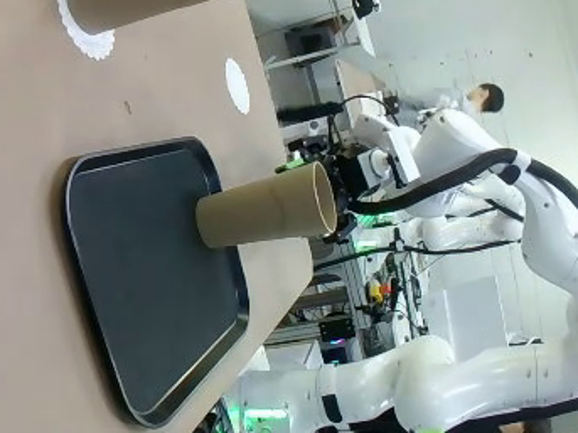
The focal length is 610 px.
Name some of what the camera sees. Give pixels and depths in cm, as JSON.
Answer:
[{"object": "bare coaster", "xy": [238, 86], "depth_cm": 100.6}, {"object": "tray", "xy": [150, 278], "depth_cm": 61.0}]

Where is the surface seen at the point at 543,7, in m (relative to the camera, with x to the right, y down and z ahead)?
(2.177, -1.777, 4.705)

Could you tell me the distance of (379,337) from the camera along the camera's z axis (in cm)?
266.4

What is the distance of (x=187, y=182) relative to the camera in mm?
735

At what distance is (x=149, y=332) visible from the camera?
1.915ft

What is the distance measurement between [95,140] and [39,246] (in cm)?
14.6

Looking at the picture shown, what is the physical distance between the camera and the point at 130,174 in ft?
2.011

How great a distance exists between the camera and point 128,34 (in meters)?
0.668

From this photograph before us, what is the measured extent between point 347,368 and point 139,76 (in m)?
0.644

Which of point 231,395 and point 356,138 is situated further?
point 231,395

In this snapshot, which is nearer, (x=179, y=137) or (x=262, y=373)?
(x=179, y=137)

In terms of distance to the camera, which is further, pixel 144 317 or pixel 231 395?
pixel 231 395

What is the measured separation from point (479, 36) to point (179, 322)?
4.903 metres

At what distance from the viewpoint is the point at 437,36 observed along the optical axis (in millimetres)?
5025

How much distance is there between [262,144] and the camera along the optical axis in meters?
1.059

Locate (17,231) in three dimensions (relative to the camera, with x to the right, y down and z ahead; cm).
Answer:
(-20.6, 1.0, 43.5)

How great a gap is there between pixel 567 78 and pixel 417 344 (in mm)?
4489

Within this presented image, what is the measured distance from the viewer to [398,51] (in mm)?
5161
